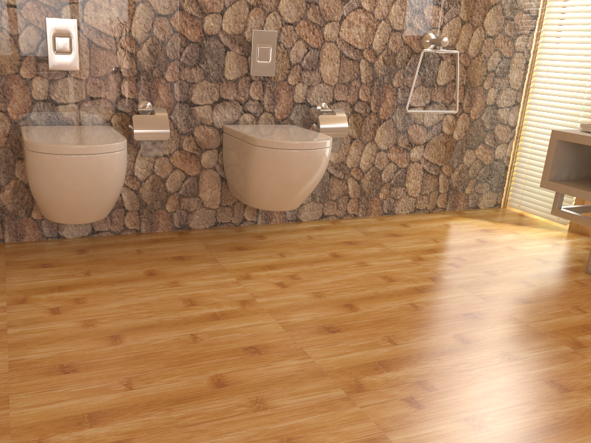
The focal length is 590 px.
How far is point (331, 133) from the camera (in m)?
2.81
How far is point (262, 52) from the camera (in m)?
2.69
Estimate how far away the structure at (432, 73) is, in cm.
299.9
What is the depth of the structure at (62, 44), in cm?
237.4
